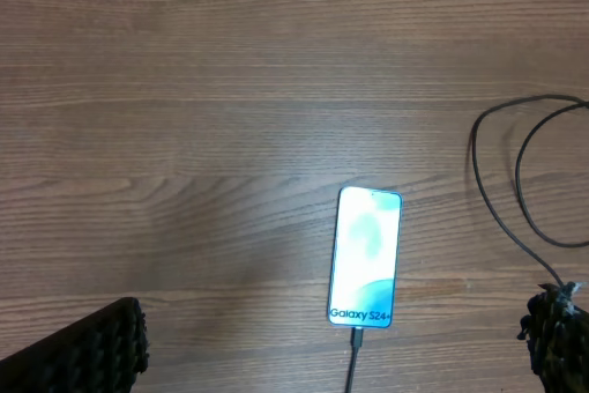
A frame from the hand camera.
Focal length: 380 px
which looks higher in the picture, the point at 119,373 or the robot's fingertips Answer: the robot's fingertips
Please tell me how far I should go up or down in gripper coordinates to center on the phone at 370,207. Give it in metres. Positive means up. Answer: -0.147
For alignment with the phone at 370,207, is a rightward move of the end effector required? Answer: yes
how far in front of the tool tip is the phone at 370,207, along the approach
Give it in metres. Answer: 0.318
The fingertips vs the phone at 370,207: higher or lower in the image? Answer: lower
